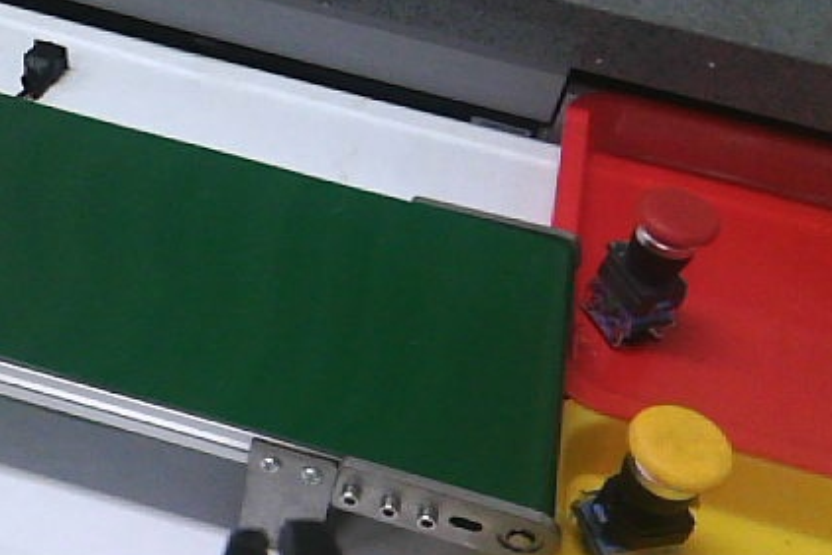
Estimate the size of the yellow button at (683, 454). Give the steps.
Actual size ~ 3.6 cm
Endpoints: (655, 405), (704, 490)
Size in pixels = sqrt((704 - 655)**2 + (490 - 405)**2) = 98 px
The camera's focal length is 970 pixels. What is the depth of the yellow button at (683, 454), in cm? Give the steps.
Distance = focal length * actual size / size in pixels = 970 * 3.6 / 98 = 35.6 cm
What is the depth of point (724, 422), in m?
0.462
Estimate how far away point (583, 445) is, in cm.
42.6
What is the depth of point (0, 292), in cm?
38.0
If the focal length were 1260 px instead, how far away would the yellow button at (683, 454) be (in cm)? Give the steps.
Distance = focal length * actual size / size in pixels = 1260 * 3.6 / 98 = 46.3 cm
